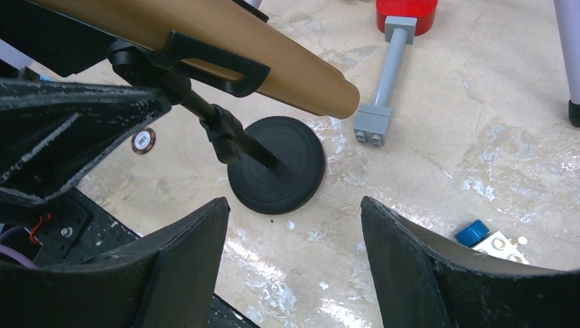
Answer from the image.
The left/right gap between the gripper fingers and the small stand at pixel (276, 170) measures 2 cm to the left.
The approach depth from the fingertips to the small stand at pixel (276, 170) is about 14 cm.
